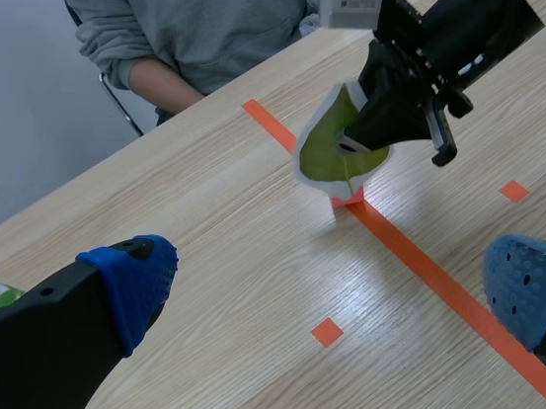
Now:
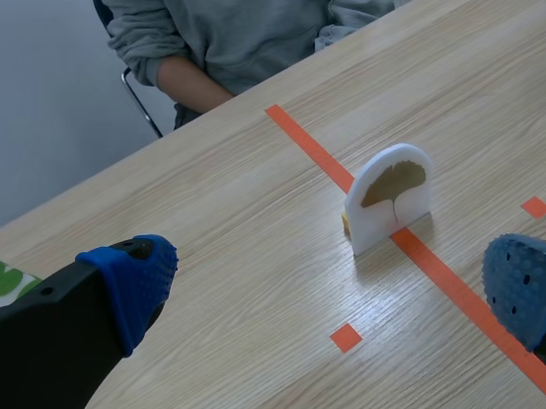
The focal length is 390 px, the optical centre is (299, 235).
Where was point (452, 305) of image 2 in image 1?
[432, 294]
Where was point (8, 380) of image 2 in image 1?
on the gripper
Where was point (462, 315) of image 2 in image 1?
[442, 304]
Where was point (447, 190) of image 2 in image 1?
[425, 178]
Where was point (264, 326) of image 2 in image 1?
[245, 324]
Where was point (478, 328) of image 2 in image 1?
[458, 316]
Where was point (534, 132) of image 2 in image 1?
[511, 116]
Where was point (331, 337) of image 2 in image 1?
[312, 332]
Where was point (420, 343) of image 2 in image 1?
[401, 334]
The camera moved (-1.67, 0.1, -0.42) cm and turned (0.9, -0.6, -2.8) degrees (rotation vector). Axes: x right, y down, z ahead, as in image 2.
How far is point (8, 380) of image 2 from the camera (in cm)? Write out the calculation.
Match in image 1: it moves with the camera, so can't triangulate
Depth by eye ≈ 6.1 cm
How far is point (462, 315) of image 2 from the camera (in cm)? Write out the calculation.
Match in image 1: (442, 304)
Lens distortion: small
Corrected for the turn = (442, 304) rotated by (-0.9, 0.6, 2.8) degrees = (443, 318)
Disparity in x = 443 - 462 = -19 px
Pixels from centre = 443 - 299 = 144 px
Depth = (focal length · move right - pixels from centre · move ahead) / disparity = (390 · (-1.67) - 144 · (-0.42)) / (-19) = (-651.3 - (-60.48)) / (-19) = -590.82 / (-19) = 31.1 cm
